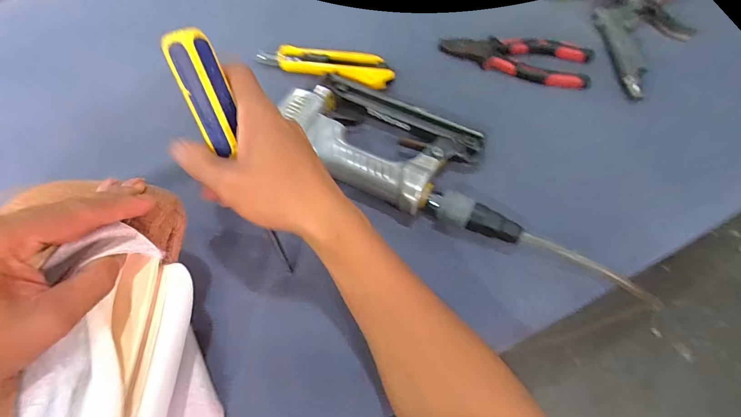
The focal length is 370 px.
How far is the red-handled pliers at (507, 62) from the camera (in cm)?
39.2
